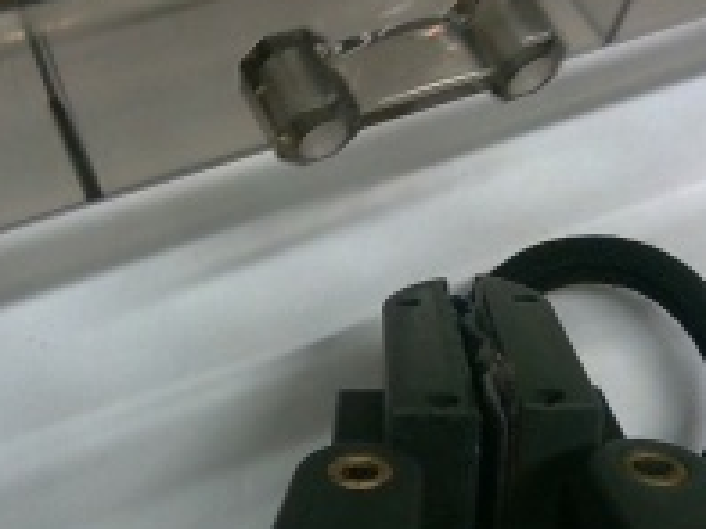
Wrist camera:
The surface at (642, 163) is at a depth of 14.3 centimetres.
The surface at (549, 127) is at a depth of 14.6 centimetres.
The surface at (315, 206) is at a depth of 13.6 centimetres.
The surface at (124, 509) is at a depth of 10.9 centimetres.
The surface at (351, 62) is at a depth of 8.8 centimetres.
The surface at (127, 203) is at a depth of 13.5 centimetres.
